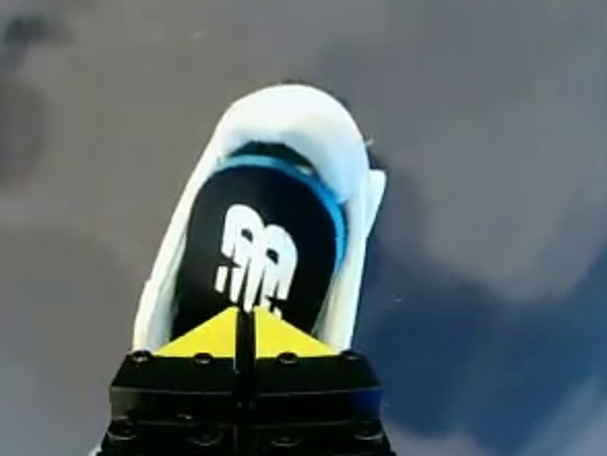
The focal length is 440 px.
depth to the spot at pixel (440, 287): 24.5 centimeters
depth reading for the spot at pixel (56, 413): 25.3 centimeters
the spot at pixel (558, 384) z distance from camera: 24.9 centimeters
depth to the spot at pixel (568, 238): 24.3 centimeters
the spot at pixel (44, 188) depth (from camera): 24.3 centimeters
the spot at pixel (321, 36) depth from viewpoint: 23.7 centimeters
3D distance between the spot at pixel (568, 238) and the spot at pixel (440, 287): 9.3 centimeters
